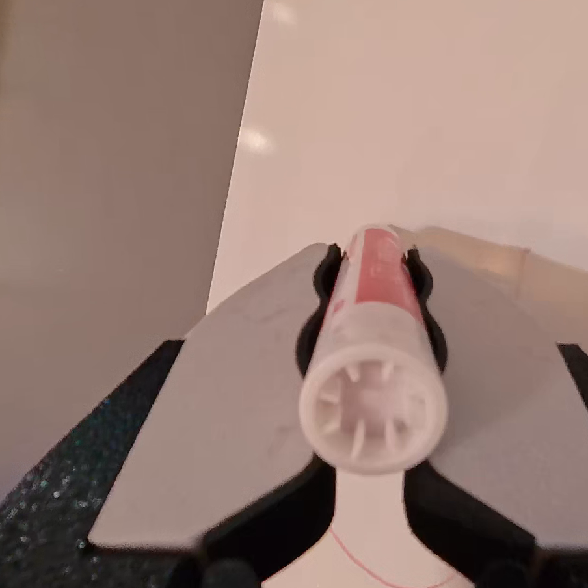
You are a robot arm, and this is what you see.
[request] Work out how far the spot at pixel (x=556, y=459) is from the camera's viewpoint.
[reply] 6.7 cm.
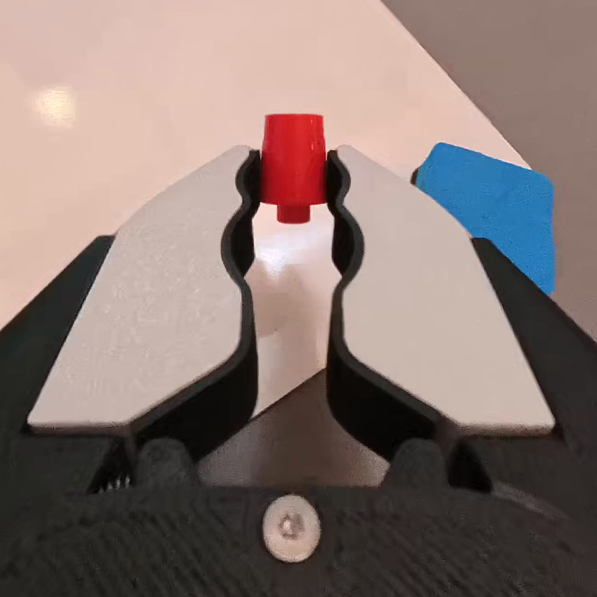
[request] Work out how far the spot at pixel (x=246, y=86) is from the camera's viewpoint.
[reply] 20.0 cm.
